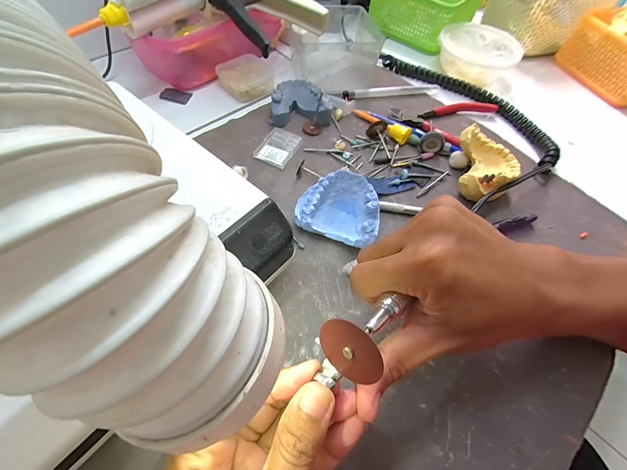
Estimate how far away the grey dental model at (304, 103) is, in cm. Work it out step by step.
Endpoints: (270, 106), (332, 106)
Physical size ≈ 6.9 cm
Size in pixels = 332 − 270 = 62 px
Focal length ≈ 310 px
Distance = focal length × physical size ÷ size in pixels = 310 × 6.9 ÷ 62 = 34.5 cm
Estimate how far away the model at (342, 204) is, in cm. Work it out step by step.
Endpoints: (294, 209), (380, 209)
Physical size ≈ 7.3 cm
Size in pixels = 380 − 294 = 86 px
Distance = focal length × physical size ÷ size in pixels = 310 × 7.3 ÷ 86 = 26.3 cm
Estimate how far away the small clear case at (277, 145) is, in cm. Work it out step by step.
Endpoints: (288, 131), (266, 163)
Physical size ≈ 4.0 cm
Size in pixels = √((288 − 266)² + (163 − 131)²) = 39 px
Distance = focal length × physical size ÷ size in pixels = 310 × 4.0 ÷ 39 = 31.8 cm
